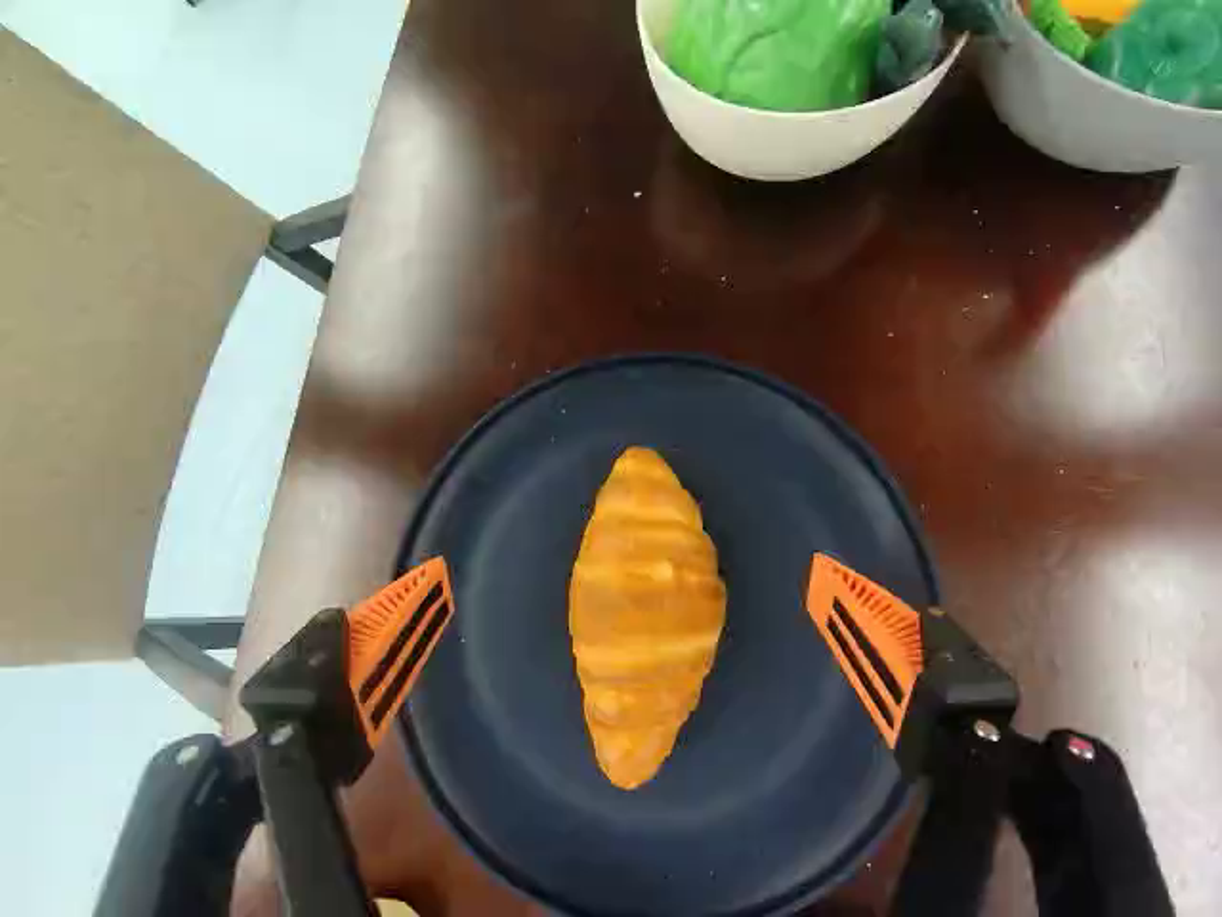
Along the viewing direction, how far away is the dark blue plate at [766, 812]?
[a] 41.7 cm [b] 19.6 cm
[b]
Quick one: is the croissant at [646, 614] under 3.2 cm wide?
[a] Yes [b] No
[b]
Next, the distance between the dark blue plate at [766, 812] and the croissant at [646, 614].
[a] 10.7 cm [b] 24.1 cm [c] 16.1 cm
[a]
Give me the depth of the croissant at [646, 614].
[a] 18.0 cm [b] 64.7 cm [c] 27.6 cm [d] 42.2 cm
[a]
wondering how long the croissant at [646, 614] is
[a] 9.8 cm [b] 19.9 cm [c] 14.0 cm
[c]
